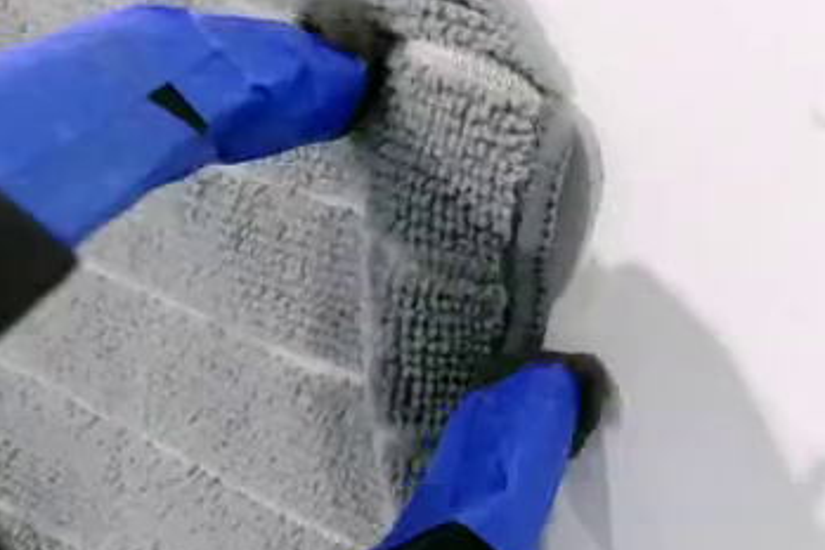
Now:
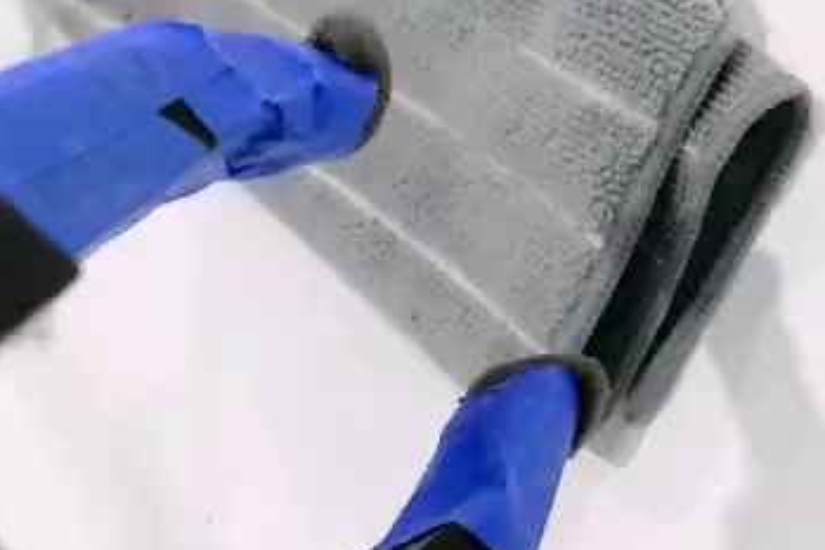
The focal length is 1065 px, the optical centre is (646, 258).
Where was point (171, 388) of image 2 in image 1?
out of view
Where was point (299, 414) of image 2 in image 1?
out of view
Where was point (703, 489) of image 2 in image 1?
out of view
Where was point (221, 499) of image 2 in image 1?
out of view
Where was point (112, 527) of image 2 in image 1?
out of view
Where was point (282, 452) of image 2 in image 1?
out of view
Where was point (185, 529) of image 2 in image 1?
out of view
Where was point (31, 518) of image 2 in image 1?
out of view
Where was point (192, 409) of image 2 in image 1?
out of view
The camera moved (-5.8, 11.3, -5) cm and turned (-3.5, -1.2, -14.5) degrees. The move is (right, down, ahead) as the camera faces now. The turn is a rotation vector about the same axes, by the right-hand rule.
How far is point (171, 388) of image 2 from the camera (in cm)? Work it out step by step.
Same point in image 1: out of view, so can't triangulate
Estimated depth ≈ 31.1 cm
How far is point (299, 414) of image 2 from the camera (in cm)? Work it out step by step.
Same point in image 1: out of view, so can't triangulate
Estimated depth ≈ 28.3 cm
